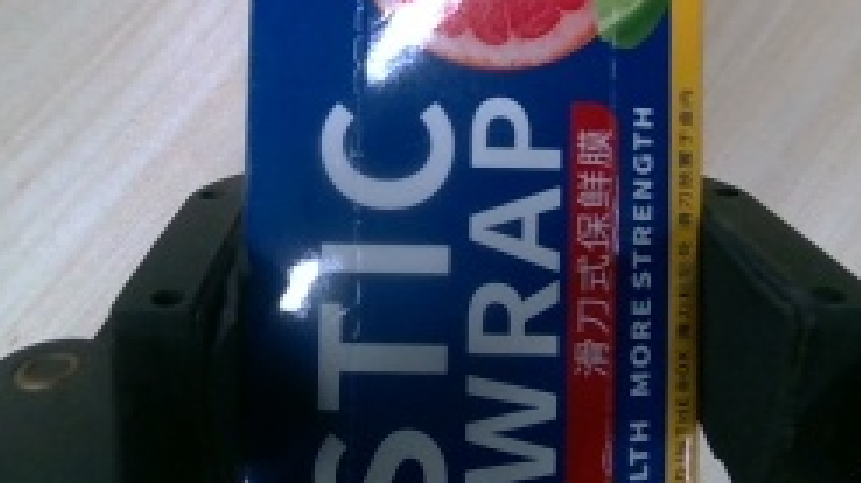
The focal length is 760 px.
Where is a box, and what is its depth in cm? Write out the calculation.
Location: (474, 155)
Opposite edges: (250, 176), (698, 180)
Apparent span = sqrt((698 - 250)**2 + (180 - 176)**2) = 448 px
Real span ~ 5.1 cm
Distance = focal length * real span / apparent span = 760 * 5.1 / 448 = 8.7 cm
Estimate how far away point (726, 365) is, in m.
0.08
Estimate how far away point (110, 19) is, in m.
0.18
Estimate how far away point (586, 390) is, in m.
0.09
